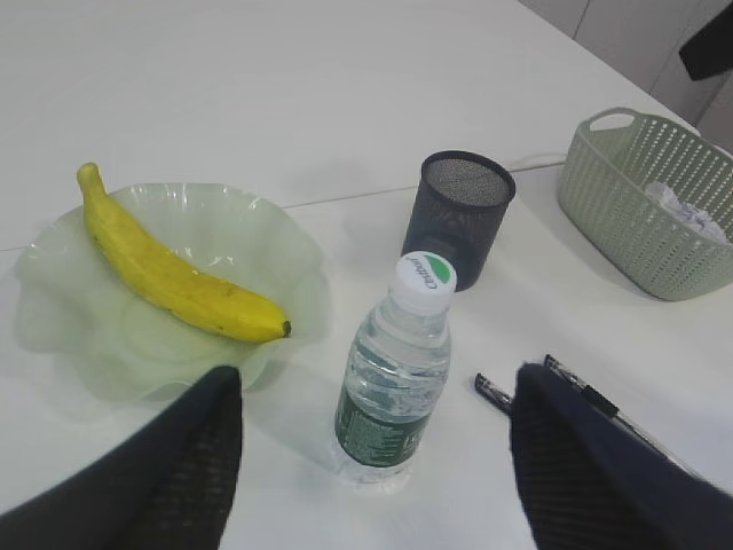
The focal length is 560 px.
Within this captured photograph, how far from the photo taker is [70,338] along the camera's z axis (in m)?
0.396

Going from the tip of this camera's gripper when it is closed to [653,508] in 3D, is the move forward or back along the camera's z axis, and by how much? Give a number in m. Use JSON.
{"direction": "back", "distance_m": 0.052}

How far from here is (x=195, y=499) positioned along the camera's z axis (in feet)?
0.303

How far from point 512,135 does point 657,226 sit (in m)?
0.284

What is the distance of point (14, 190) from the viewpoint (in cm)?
53.2

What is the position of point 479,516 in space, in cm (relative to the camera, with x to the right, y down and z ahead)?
(7.4, 17.2, 37.7)

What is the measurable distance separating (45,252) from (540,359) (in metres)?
0.400

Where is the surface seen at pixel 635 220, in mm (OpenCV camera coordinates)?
(254, -35, 540)

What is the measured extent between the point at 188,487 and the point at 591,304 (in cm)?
51.6

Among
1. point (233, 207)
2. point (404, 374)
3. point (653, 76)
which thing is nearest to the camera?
point (404, 374)

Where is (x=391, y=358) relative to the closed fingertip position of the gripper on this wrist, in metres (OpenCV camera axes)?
(0.010, 0.022, 0.180)

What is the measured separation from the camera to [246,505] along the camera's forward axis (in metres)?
0.358

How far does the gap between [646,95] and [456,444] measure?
75.1cm

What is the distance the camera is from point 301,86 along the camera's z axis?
0.762 meters

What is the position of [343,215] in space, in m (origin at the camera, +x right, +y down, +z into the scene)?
(-0.026, -0.042, 0.581)

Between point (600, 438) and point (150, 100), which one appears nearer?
point (600, 438)

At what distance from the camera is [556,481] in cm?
9.6

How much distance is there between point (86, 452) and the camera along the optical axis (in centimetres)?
36.7

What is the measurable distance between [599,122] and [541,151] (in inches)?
3.56

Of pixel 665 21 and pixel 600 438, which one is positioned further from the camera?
pixel 665 21

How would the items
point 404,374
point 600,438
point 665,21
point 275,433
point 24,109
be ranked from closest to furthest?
point 600,438, point 404,374, point 275,433, point 24,109, point 665,21

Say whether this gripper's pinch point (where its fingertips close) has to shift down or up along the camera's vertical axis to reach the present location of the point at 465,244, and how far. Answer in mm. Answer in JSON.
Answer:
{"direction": "up", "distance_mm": 42}

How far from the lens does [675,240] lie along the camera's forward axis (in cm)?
50.8

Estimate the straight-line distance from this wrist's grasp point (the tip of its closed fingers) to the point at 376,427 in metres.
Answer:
0.218

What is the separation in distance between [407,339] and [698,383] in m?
0.337

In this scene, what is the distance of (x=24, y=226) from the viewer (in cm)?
50.2

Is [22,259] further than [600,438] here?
Yes
